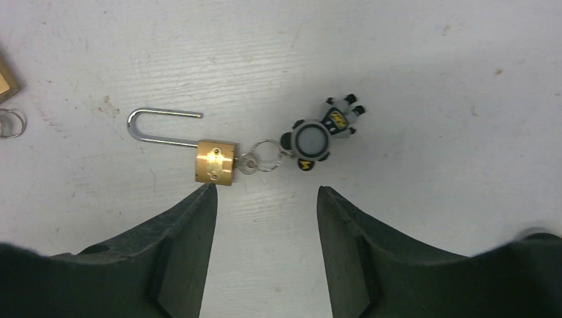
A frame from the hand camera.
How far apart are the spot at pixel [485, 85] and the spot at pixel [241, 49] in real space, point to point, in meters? 0.167 m
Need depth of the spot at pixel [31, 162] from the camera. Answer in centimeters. 23.3 cm
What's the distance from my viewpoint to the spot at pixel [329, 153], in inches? 8.3 in
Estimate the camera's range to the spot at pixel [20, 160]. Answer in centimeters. 23.3 cm
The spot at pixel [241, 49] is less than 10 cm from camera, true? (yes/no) no
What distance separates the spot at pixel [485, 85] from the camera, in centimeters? 21.5 cm
